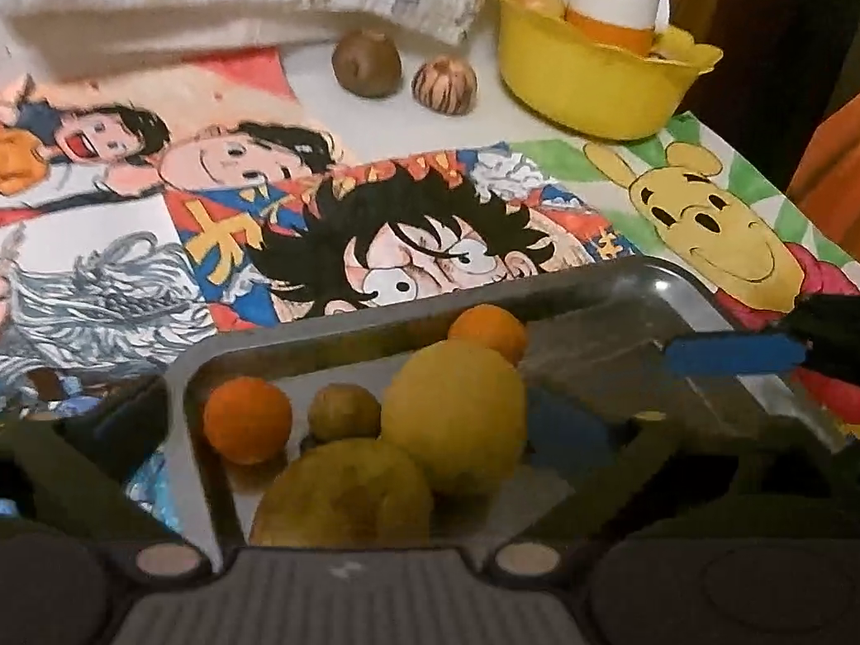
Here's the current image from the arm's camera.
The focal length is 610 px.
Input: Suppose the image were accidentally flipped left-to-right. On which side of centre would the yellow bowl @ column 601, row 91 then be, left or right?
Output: left
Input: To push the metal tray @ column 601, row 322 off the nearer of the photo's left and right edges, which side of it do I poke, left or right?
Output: left
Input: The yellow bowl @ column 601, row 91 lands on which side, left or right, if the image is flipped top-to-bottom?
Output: right
